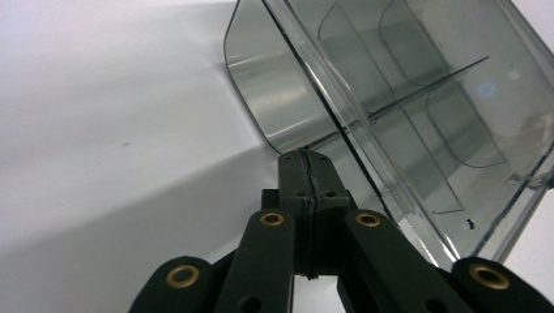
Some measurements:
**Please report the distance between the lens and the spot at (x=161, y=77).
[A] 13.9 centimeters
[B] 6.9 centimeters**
A

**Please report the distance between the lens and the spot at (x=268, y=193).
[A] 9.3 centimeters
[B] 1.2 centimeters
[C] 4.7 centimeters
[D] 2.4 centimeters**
A

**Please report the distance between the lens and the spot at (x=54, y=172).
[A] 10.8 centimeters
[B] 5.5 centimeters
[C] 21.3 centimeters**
A

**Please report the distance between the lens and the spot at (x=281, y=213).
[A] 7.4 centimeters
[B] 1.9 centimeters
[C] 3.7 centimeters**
A

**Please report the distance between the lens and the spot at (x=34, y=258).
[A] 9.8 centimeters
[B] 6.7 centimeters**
A

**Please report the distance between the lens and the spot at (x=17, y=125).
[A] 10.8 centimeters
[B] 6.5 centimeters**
A

